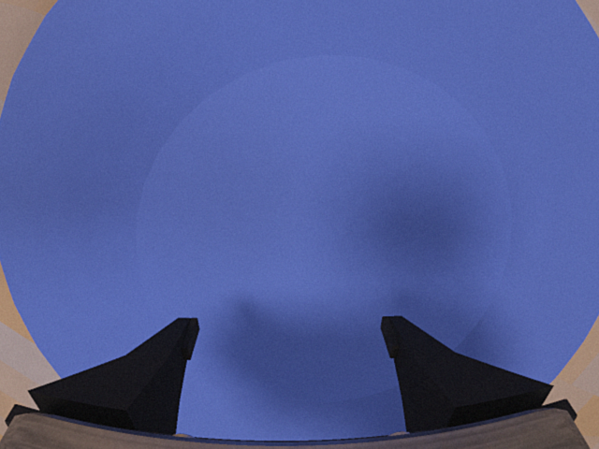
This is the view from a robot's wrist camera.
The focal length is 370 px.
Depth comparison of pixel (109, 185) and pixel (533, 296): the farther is pixel (533, 296).
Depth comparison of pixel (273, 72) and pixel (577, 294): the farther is pixel (577, 294).
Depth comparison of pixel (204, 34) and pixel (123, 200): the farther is pixel (123, 200).
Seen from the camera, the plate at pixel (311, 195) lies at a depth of 0.13 m.
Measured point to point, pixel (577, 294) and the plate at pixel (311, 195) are 0.13 m apart.
